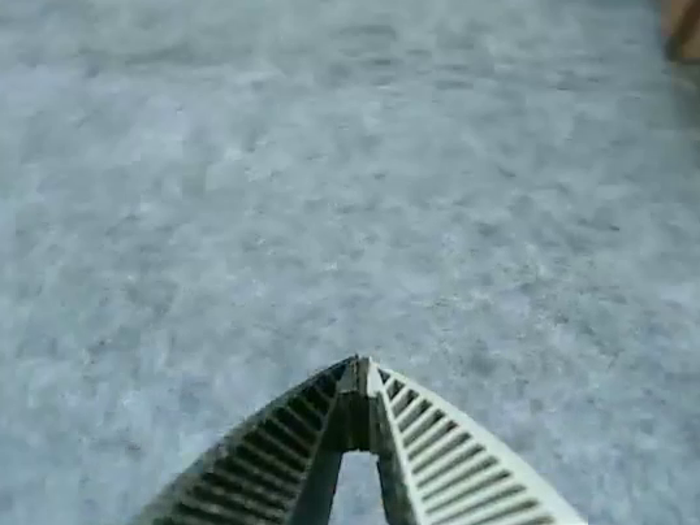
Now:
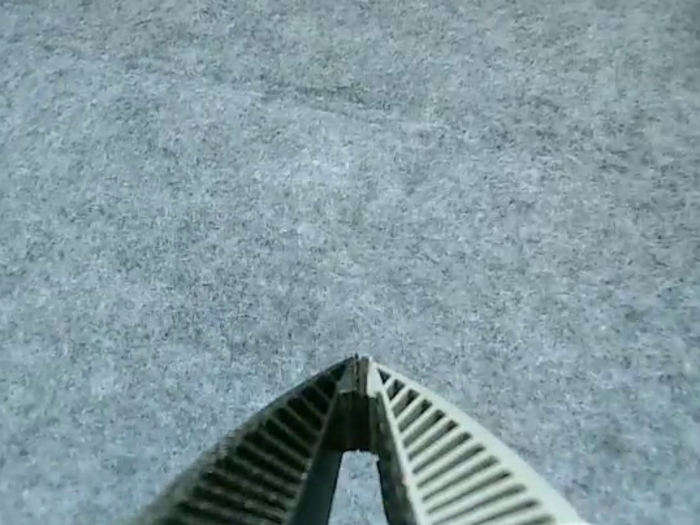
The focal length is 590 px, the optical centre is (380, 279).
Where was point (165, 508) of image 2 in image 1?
on the gripper
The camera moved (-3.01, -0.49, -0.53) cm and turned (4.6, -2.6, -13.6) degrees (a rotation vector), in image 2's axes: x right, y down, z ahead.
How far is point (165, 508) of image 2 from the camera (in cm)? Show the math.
Same point in image 1: it moves with the camera, so can't triangulate
Depth ≈ 8.6 cm
